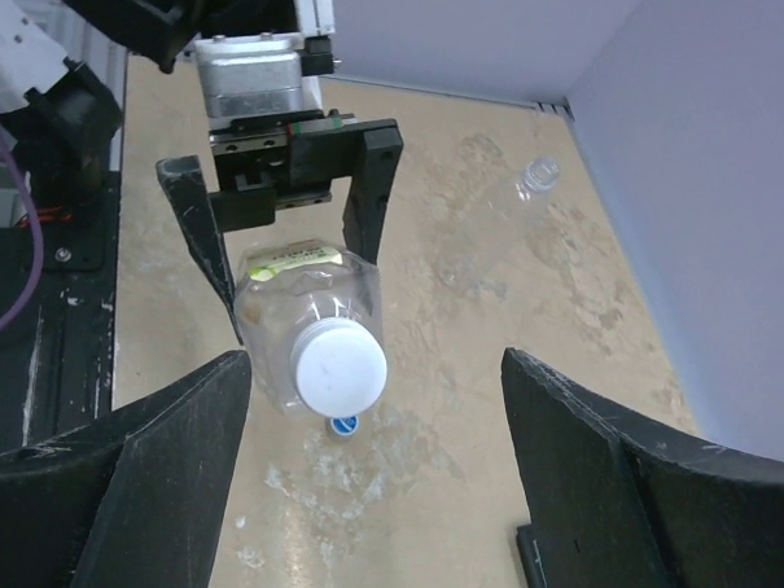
> How far are you from the white cap near (338,361)? Measure from the fingertips. Reply in plain English.
approx 2.3 inches
> Before grasping the labelled bottle near (307,302), does the gripper need to go left? Yes or no?
yes
> I'd like the distance from the camera to the labelled bottle near (307,302). Reply in plain English.
Estimated at 9.8 inches.
